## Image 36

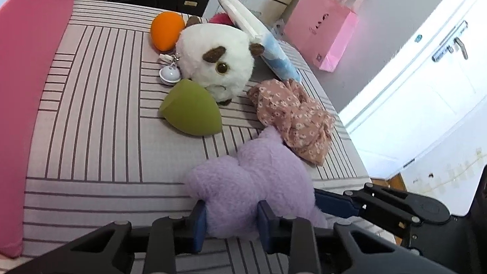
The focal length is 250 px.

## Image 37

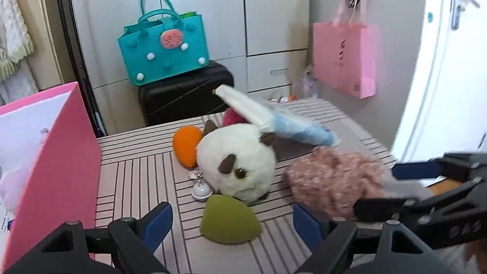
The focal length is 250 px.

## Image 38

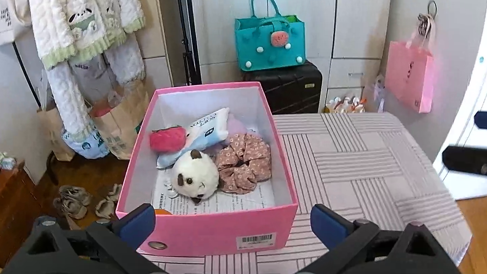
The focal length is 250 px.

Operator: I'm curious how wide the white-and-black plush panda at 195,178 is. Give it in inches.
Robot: 2.9 inches
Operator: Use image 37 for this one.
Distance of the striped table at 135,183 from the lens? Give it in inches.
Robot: 10.8 inches
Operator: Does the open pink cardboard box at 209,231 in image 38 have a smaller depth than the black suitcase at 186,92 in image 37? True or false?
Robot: true
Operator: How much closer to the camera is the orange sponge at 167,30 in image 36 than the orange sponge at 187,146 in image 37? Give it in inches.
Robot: 1.6 inches
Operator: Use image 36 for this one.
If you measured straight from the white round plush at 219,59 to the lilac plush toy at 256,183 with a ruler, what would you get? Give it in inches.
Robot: 4.0 inches
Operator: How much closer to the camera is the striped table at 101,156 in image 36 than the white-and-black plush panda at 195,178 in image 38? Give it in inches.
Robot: 7.4 inches
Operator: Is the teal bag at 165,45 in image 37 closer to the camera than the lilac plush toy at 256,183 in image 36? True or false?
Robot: false
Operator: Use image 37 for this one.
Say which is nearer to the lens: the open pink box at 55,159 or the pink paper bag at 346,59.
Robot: the open pink box
